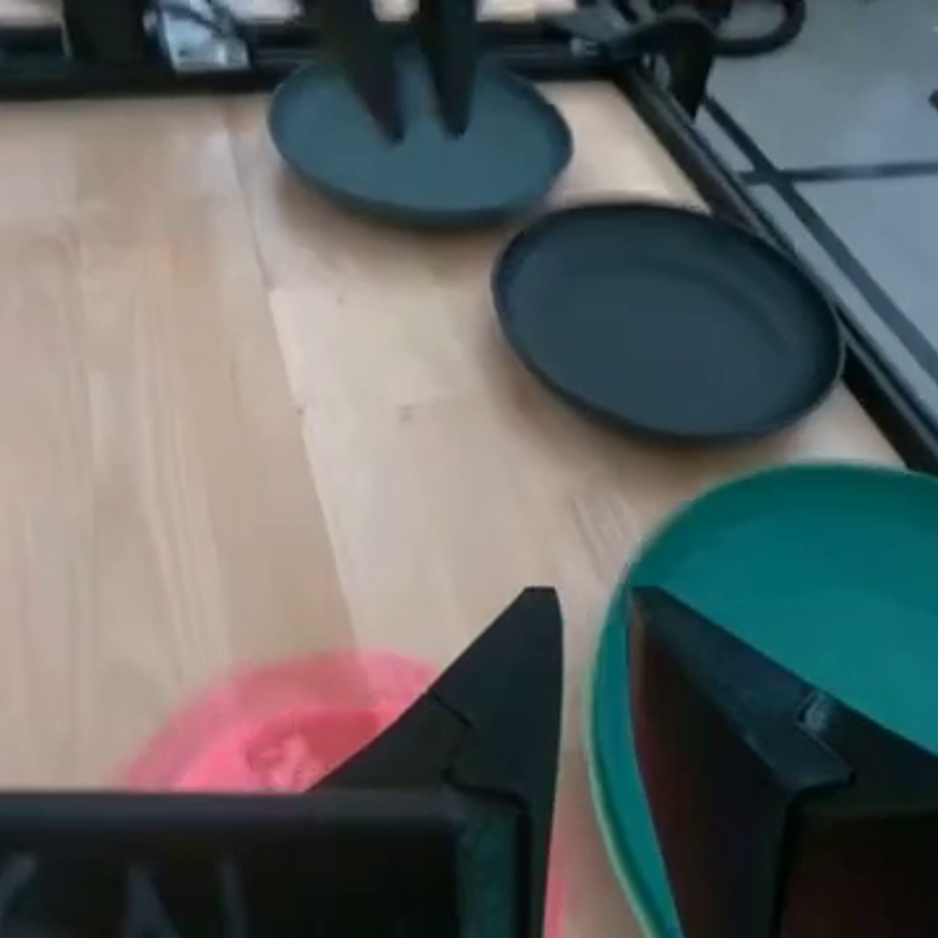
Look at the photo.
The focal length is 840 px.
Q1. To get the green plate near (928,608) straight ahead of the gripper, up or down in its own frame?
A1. down

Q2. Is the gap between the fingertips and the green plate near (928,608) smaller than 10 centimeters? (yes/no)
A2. no

